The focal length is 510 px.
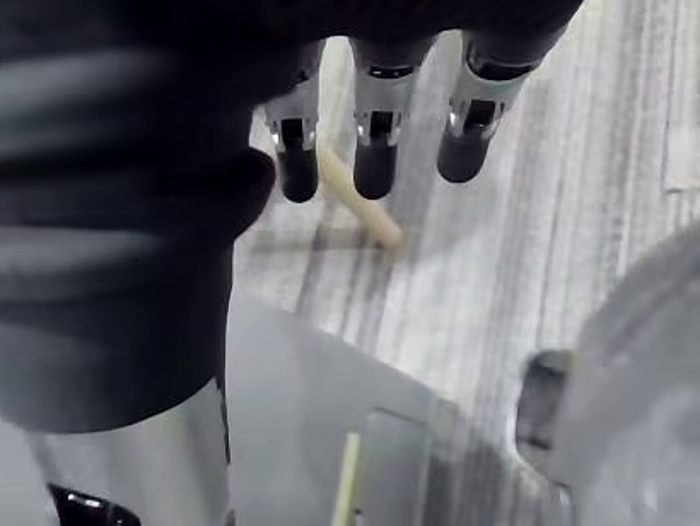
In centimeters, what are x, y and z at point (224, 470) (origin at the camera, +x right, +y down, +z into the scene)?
(-1.7, 2.8, 6.6)

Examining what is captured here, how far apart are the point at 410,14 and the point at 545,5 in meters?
0.02

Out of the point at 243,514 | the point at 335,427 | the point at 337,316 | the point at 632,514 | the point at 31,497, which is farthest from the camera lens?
the point at 337,316

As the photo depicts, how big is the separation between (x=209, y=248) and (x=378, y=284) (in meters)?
0.45

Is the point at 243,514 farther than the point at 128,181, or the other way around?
the point at 243,514

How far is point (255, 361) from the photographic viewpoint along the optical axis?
0.22 meters

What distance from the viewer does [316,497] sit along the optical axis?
0.26 m

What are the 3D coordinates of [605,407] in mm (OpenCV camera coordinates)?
(47, 27, 97)

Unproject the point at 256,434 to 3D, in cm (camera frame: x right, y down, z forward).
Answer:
(-4.1, 7.6, 22.1)

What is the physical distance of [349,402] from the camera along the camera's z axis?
0.29m

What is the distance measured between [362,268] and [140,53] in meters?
0.48

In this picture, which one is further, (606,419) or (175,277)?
(606,419)

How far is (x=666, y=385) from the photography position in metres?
0.09

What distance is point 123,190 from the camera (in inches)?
1.66

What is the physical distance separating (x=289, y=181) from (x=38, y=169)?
11.9 centimetres

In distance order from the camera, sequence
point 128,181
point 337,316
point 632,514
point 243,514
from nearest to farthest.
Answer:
point 128,181 → point 632,514 → point 243,514 → point 337,316

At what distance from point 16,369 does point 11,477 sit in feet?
0.41

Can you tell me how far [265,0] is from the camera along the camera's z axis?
0.154 feet

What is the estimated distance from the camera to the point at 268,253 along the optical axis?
59.1cm

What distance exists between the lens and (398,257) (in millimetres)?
500

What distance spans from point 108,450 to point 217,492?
0.062ft

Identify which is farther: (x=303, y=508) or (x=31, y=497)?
(x=303, y=508)

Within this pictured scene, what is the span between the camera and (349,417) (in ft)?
0.94
